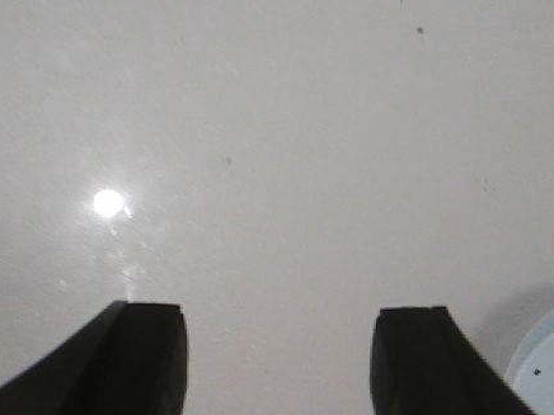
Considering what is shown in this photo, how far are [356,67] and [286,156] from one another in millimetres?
85

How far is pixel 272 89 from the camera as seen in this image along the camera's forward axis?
0.415m

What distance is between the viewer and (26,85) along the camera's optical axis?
0.402m

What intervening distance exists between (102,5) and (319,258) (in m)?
0.228

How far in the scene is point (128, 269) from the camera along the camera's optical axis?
1.194 feet

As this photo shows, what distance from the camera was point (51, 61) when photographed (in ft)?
1.346

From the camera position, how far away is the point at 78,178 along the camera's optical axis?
0.382 m

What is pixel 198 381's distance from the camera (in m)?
0.343

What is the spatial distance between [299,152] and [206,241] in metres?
0.083

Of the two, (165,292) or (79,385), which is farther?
(165,292)

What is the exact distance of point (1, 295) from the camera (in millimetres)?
354

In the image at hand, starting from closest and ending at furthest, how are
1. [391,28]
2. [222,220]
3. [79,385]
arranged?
[79,385]
[222,220]
[391,28]

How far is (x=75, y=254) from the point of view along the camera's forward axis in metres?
0.365

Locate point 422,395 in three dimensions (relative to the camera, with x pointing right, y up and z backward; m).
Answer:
(0.021, -0.027, -0.090)

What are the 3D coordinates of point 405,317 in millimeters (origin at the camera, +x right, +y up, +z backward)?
(23, -20, -110)

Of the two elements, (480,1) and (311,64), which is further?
(480,1)

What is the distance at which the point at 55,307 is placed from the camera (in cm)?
35.4

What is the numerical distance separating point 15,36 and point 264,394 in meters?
0.280

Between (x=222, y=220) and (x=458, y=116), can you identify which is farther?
(x=458, y=116)

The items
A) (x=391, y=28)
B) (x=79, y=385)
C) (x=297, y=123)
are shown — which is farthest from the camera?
(x=391, y=28)

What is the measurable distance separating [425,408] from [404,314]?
0.027 meters

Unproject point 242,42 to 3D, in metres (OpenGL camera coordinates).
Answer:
(-0.024, 0.113, -0.427)
